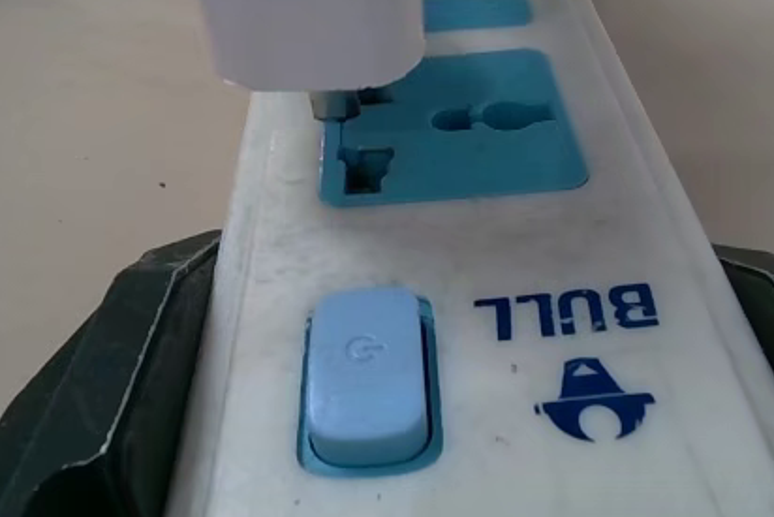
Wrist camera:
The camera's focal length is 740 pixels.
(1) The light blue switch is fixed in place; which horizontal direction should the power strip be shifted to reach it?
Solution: Left
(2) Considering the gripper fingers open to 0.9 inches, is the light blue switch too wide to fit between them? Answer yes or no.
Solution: No
